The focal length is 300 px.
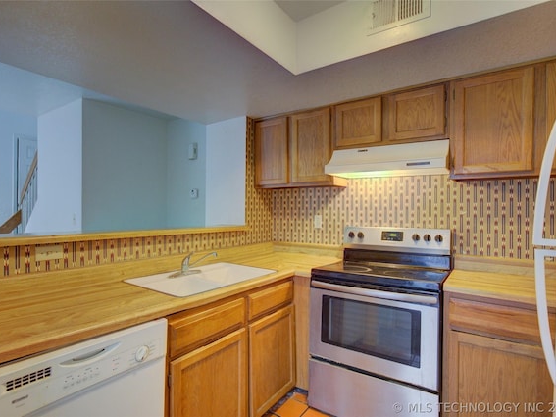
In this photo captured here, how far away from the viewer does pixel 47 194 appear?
348 cm

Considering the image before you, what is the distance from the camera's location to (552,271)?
67.7 inches

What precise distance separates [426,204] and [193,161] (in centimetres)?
268

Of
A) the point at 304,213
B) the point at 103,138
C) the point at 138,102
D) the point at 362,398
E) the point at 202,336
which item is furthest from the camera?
the point at 103,138

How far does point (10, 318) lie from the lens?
3.28 feet

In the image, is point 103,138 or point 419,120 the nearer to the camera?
point 419,120

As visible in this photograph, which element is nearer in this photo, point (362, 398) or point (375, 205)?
point (362, 398)

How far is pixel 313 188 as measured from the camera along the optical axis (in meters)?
2.62

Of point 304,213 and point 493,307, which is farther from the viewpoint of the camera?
point 304,213

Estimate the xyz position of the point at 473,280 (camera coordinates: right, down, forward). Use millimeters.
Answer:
(1059, 389, 1683)

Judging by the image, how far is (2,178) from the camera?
430 centimetres

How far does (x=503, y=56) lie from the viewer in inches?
61.5

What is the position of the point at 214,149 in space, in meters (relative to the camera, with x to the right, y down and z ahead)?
(-0.59, -0.55, 2.79)

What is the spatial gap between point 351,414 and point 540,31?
2.11 metres

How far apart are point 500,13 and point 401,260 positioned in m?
1.44

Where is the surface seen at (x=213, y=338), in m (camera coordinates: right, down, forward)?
(-0.30, 0.61, 1.40)

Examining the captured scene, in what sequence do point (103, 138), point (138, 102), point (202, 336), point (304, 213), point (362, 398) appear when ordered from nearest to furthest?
point (202, 336), point (362, 398), point (138, 102), point (304, 213), point (103, 138)

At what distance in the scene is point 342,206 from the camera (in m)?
2.47

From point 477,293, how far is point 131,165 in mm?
3570

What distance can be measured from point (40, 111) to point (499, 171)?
176 inches

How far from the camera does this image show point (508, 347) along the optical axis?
1.42 m

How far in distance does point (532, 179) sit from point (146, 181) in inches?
145

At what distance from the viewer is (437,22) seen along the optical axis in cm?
133
